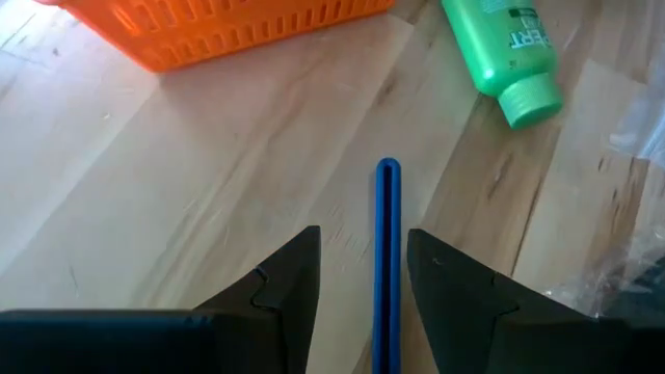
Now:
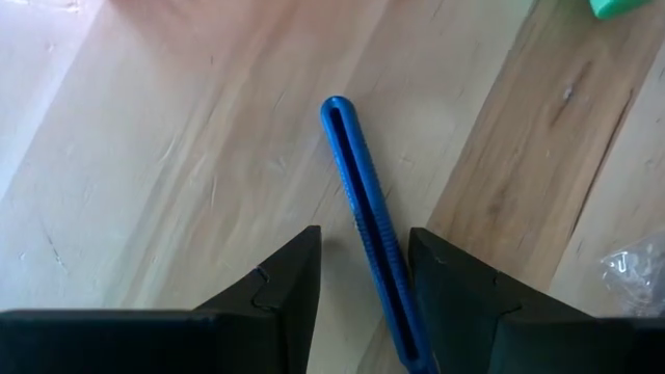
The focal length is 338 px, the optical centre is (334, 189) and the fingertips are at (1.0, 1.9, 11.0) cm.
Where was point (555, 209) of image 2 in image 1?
[496, 259]
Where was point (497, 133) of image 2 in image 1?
[450, 200]
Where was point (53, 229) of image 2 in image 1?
[77, 266]
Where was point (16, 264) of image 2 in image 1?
[35, 293]
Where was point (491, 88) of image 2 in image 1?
[445, 169]
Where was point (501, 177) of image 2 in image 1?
[455, 234]
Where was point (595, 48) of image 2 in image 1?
[514, 147]
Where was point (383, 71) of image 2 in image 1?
[368, 152]
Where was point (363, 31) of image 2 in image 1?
[352, 125]
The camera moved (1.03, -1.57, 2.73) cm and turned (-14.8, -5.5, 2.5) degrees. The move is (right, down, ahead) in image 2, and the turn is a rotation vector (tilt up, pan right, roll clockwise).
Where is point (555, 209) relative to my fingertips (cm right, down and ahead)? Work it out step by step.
In image 1: (496, 259)
Lens distortion: small
Without the rotation = (496, 259) rotated by (14.8, 5.5, -2.5) degrees = (536, 164)
Disparity in y = 164 - 209 = -45 px
Pixels from centre = 164 - 189 = -25 px
Depth = (focal length * move down - pixels from centre * move ahead) / disparity = (338 * (-1.57) - (-25) * 2.73) / (-45) = (-530.66 - (-68.25)) / (-45) = -462.41 / (-45) = 10.3 cm
Right of the camera = (x - centre x) * depth / focal length = (555 - 334) * 10.3 / 338 = 6.7 cm
Down from the camera = (y - centre y) * depth / focal length = (209 - 189) * 10.3 / 338 = 0.6 cm
Offset = (right, down, depth) - fingertips = (6.7, 0.6, 10.3) - (1.0, 1.9, 11.0) = (5.7, -1.3, -0.7) cm
Between the fingers? no
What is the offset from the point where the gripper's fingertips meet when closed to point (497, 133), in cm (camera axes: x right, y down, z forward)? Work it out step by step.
In image 1: (450, 200)
Lens distortion: small
Without the rotation = (450, 200) rotated by (14.8, 5.5, -2.5) degrees = (490, 104)
Disparity in y = 104 - 133 = -29 px
Pixels from centre = 104 - 189 = -85 px
Depth = (focal length * move down - pixels from centre * move ahead) / disparity = (338 * (-1.57) - (-85) * 2.73) / (-29) = (-530.66 - (-232.05)) / (-29) = -298.61 / (-29) = 10.3 cm
Right of the camera = (x - centre x) * depth / focal length = (497 - 334) * 10.3 / 338 = 5.0 cm
Down from the camera = (y - centre y) * depth / focal length = (133 - 189) * 10.3 / 338 = -1.7 cm
Offset = (right, down, depth) - fingertips = (5.0, -1.7, 10.3) - (1.0, 1.9, 11.0) = (4.0, -3.6, -0.7) cm
Between the fingers? no
